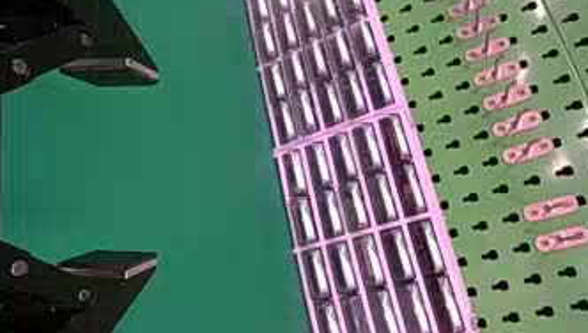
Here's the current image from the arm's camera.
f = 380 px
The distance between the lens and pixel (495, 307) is 0.589 metres.
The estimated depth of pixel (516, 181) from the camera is 0.609 metres.
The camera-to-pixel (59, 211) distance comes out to 0.329 metres.
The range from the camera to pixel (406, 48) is 0.739 metres.
